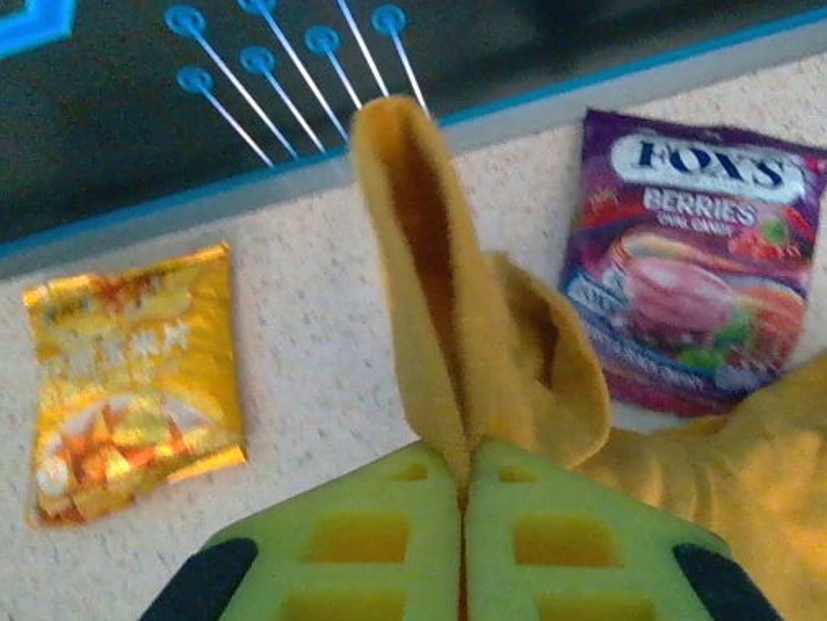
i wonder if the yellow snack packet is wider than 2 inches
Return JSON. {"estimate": true}
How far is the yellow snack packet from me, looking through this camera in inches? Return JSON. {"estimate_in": 13.6}
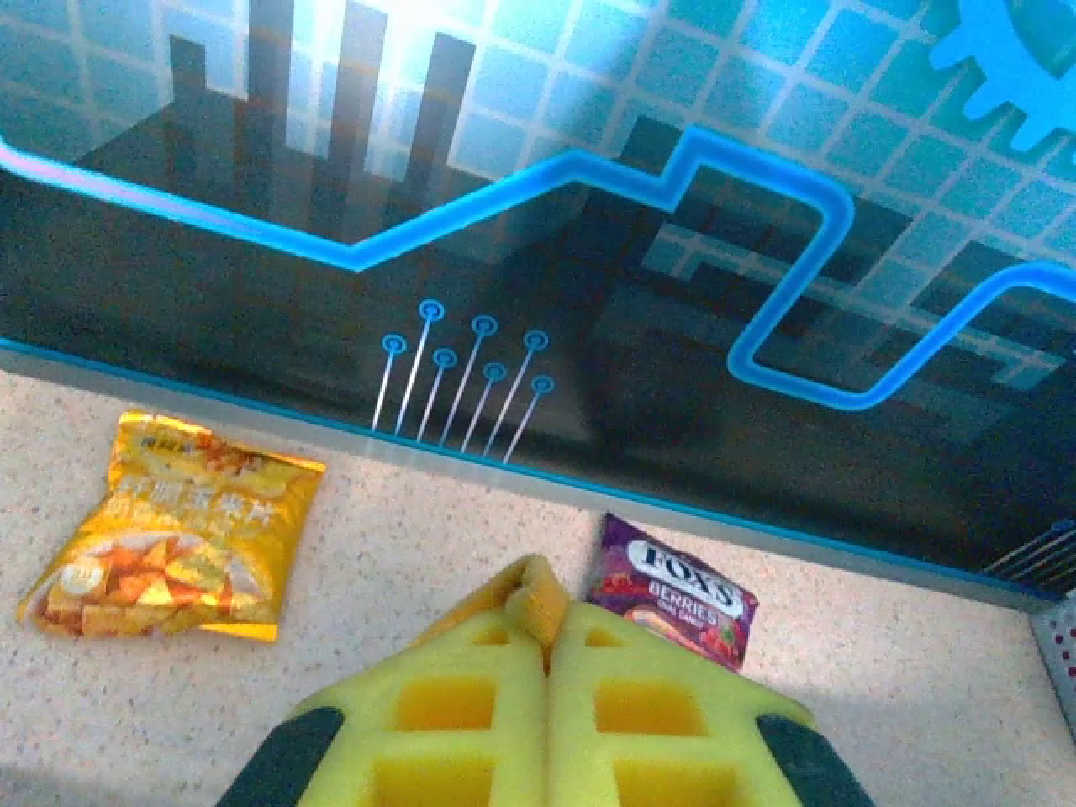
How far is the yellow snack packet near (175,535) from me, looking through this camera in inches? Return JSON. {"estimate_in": 14.9}
